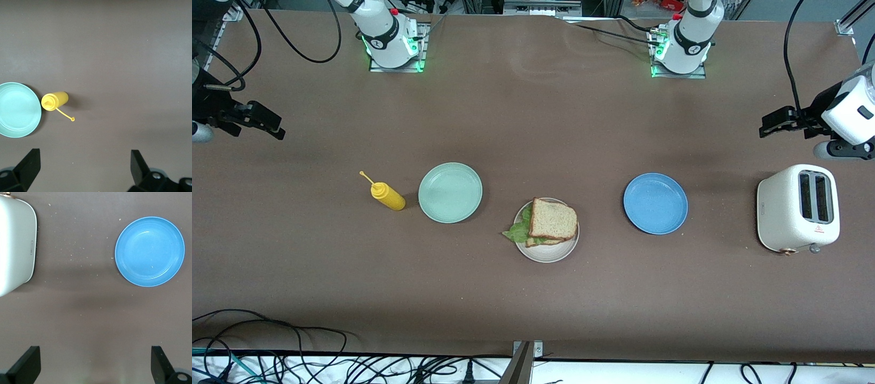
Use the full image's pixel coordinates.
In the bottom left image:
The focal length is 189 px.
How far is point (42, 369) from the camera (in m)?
0.655
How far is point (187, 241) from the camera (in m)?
0.547
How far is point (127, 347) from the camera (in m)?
0.638
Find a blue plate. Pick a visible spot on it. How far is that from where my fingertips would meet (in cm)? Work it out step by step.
Where the fingertips would meet: pixel (96, 349), depth: about 16.4 cm
Blue plate: pixel (149, 251), depth: about 54.6 cm
Ahead = object depth - fingertip depth = 54.6 - 16.4 = 38.2 cm
Right of the fingertips: about 13.2 cm
Down from the fingertips: about -14.2 cm
Straight-line distance = sqrt(ahead^2 + right^2 + down^2) = sqrt(38.2^2 + 13.2^2 + (-14.2)^2) = 42.8 cm
